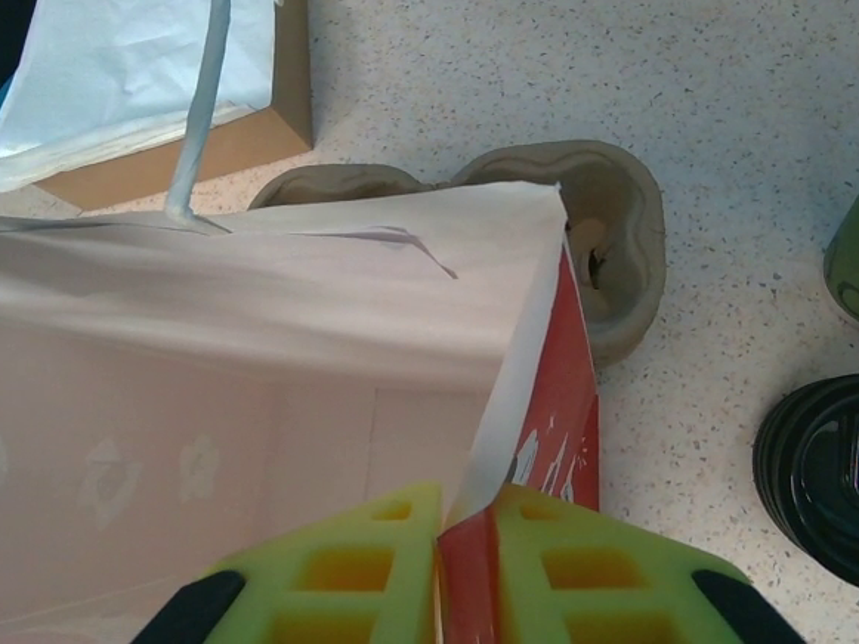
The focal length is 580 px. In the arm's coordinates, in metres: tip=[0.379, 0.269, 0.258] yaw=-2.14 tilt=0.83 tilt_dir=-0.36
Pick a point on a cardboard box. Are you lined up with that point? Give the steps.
Cardboard box: pixel (272, 133)
Where the gripper would land, going straight down: (463, 510)
Offset right in the image ≈ -0.181 m
Offset up in the image ≈ 0.246 m
Image right, in the arm's axes = (cos(yaw), sin(yaw)) = (cos(-2.14), sin(-2.14)) = (-0.539, -0.842)
Image up, in the arm's axes = (-sin(yaw), cos(yaw)) = (0.842, -0.539)
Move = offset right × image right + offset up × image up = -0.181 × (-0.539, -0.842) + 0.246 × (0.842, -0.539) = (0.305, 0.020) m
Target = tip + move = (0.379, 0.269) + (0.305, 0.020) = (0.684, 0.289) m
Distance to move = √(0.305² + 0.020²) = 0.306 m
Lined up (within 0.02 m)? 0.306 ≥ 0.02, so no
